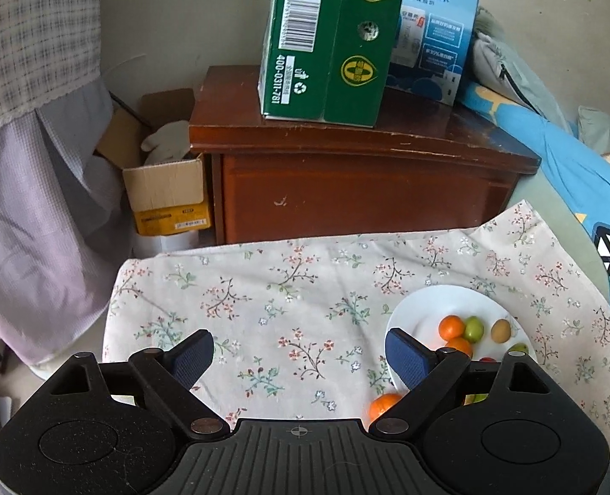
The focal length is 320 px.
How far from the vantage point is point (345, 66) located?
26.1cm

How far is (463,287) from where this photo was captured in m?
0.376

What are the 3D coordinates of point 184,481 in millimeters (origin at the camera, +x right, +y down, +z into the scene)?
(-20, 40, 40)

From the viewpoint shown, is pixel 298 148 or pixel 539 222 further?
pixel 539 222

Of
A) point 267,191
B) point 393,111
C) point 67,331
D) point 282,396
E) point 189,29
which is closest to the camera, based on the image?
point 282,396

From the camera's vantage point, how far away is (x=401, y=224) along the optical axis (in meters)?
0.437

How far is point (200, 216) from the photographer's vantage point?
518 millimetres

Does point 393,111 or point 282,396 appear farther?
point 393,111

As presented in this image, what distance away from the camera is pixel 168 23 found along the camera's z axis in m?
0.503

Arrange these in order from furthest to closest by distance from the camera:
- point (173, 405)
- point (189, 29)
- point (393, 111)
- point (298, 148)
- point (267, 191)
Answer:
1. point (189, 29)
2. point (393, 111)
3. point (267, 191)
4. point (298, 148)
5. point (173, 405)

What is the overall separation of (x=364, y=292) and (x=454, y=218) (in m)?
0.207

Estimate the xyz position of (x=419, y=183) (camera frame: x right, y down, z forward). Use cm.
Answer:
(15.0, -8.4, 39.0)

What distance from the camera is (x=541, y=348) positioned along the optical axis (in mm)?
328

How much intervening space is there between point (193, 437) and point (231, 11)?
2.413 ft

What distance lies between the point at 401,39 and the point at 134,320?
23.51 inches

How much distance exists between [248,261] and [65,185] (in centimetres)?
28.1

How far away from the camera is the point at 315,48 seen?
246 mm

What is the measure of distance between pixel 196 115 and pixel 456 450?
335 millimetres

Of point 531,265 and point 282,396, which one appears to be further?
point 531,265

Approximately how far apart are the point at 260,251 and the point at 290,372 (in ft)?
0.531

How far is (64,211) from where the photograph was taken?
0.337 meters

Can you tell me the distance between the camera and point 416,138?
322mm

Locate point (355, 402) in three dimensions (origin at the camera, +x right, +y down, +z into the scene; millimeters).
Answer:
(48, 145, 267)
